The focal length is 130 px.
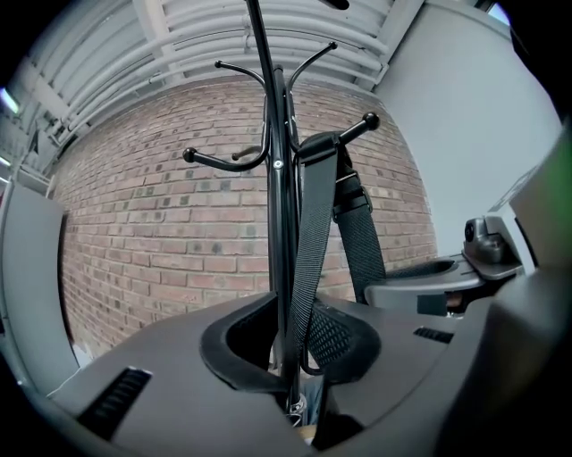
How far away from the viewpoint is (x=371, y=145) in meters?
0.615

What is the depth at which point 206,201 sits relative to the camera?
0.451 meters

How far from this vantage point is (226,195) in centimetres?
46.4

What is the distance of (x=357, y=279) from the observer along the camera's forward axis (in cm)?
12.6

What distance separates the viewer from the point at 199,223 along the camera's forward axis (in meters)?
0.432

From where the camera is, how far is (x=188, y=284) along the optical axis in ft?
1.269

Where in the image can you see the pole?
(283,224)

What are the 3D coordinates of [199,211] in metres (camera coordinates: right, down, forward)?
(-0.312, -0.058, 0.441)

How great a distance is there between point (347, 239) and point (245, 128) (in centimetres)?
67.2

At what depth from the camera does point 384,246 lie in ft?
1.632

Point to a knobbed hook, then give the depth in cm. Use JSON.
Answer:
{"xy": [368, 120], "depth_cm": 10.7}

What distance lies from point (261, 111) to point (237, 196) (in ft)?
1.693

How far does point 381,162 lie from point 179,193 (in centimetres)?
96.6

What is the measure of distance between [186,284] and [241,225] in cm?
28.9

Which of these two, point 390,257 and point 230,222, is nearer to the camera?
point 230,222

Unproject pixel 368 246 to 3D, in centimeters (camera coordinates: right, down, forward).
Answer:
(8.3, 2.0, 12.1)

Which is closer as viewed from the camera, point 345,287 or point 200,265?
point 200,265

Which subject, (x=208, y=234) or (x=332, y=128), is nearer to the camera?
(x=208, y=234)

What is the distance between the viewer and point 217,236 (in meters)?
0.432
